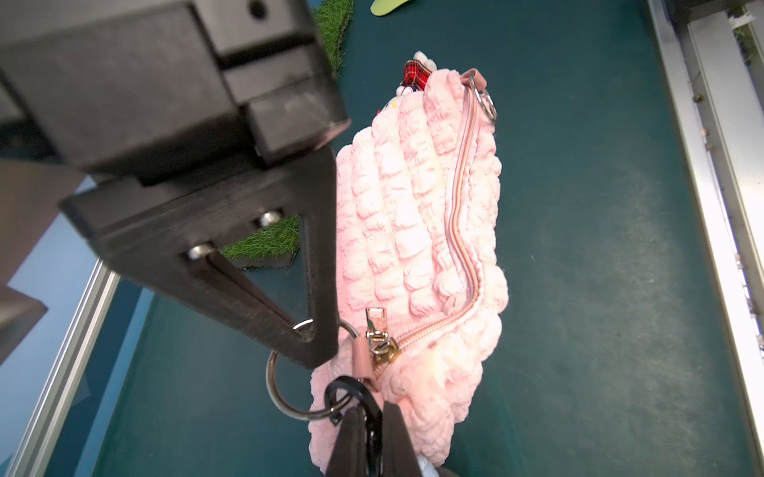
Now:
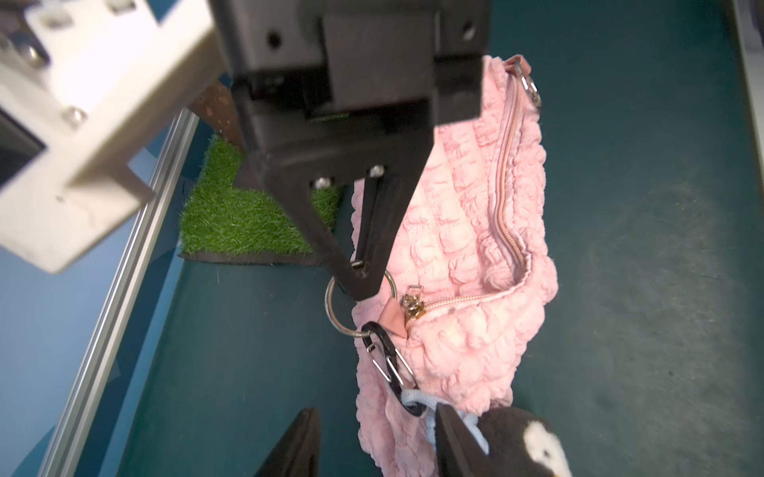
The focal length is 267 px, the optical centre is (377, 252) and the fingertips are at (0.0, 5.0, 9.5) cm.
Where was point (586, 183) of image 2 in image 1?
[537, 167]
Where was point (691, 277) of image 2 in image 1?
[631, 243]
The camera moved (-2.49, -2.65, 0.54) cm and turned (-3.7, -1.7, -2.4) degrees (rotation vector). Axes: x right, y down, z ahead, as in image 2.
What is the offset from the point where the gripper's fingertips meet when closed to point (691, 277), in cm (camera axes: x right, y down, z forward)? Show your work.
Same point in image 1: (631, 243)
Lens distortion: small
Without the rotation = (631, 243) rotated by (3.7, 1.7, 2.4) degrees = (648, 236)
Disparity in x = 648 - 691 = -43 px
Pixels from centre = 648 - 377 = 271 px
Depth = (focal length * move right - pixels from centre * move ahead) / disparity = (267 * (-2.49) - 271 * 0.54) / (-43) = (-664.83 - 146.34) / (-43) = -811.17 / (-43) = 18.9 cm
Right of the camera ~ 22.3 cm
Down from the camera ~ 1.6 cm
Offset = (right, down, depth) - fingertips = (22.3, 1.6, 18.9) - (0.0, 5.0, 9.5) = (22.3, -3.4, 9.4) cm
Would closing now pinch that exact spot? no
